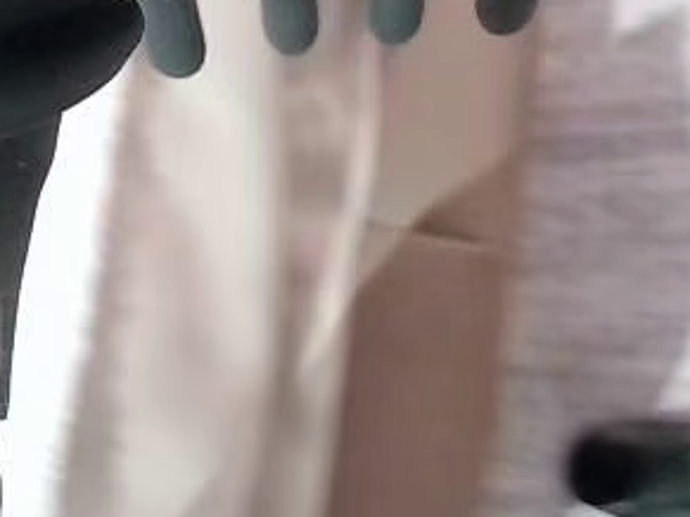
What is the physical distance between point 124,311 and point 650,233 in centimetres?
48.2

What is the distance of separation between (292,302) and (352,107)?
0.12m

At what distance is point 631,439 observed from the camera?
0.61 m

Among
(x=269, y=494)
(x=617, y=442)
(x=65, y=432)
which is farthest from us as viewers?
(x=617, y=442)

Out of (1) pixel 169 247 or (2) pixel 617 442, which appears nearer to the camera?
(1) pixel 169 247

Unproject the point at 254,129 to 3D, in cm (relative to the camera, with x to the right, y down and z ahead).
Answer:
(-4.3, -6.2, 34.7)

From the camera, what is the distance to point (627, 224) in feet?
2.10

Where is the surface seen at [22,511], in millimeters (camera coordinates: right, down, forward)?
(-115, 89, 273)

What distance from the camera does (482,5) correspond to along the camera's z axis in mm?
173

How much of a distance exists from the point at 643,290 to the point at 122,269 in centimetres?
47.2

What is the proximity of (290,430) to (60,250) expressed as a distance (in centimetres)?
16.9

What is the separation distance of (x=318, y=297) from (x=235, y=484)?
103 millimetres

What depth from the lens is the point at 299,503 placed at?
40.0cm

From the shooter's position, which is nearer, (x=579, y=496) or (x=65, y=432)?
(x=65, y=432)

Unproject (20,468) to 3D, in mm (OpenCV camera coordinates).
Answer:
(-116, 74, 272)

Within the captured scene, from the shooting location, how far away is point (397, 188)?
433mm

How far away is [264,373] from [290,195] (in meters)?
0.09

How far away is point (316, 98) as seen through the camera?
40.1 cm

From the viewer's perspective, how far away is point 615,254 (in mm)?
640

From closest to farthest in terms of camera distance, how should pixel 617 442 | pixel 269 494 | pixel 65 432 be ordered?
pixel 65 432
pixel 269 494
pixel 617 442

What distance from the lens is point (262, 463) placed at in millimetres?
381

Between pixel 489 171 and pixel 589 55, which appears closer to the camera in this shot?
pixel 489 171

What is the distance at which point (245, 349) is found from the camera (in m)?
0.36
